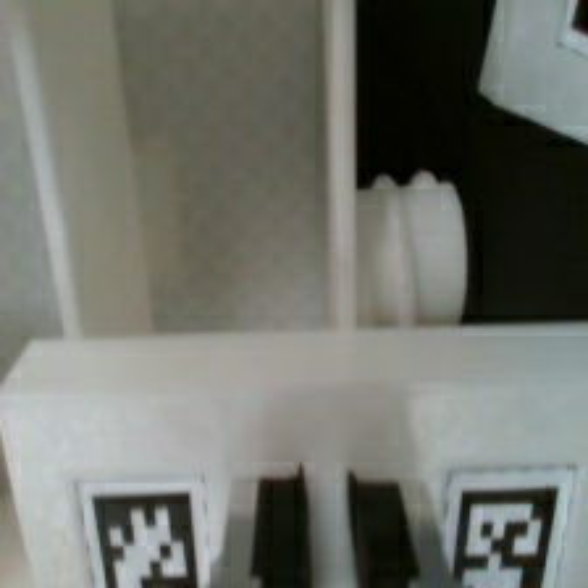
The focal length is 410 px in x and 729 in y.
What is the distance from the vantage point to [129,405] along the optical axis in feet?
0.220

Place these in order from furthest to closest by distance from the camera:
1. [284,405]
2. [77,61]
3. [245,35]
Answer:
[245,35] > [77,61] > [284,405]

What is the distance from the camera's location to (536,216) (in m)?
0.129

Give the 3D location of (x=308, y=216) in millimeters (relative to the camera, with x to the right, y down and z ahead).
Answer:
(3, -13, 129)

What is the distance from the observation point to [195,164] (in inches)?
4.92

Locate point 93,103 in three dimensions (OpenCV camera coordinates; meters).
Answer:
(-0.050, -0.025, 0.102)

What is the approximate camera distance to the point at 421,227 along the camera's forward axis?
94 mm

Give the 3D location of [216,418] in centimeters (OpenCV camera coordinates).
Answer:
(-1.3, 1.2, 6.8)

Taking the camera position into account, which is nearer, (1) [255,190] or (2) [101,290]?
(2) [101,290]

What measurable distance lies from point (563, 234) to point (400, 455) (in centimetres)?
9.3

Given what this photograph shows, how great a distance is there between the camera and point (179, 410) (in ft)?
0.222

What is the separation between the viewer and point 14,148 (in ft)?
0.401

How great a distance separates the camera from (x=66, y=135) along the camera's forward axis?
89 mm

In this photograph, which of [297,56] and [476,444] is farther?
[297,56]

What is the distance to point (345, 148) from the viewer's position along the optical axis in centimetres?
8.0

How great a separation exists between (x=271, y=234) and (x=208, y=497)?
0.066m

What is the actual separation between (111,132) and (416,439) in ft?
0.293

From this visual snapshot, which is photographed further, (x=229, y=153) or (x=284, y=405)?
(x=229, y=153)

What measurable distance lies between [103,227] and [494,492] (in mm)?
94

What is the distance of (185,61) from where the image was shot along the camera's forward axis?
11.8cm

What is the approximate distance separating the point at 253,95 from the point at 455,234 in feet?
0.200

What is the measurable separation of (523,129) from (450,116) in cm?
2.2

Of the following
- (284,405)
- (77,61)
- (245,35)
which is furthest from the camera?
(245,35)
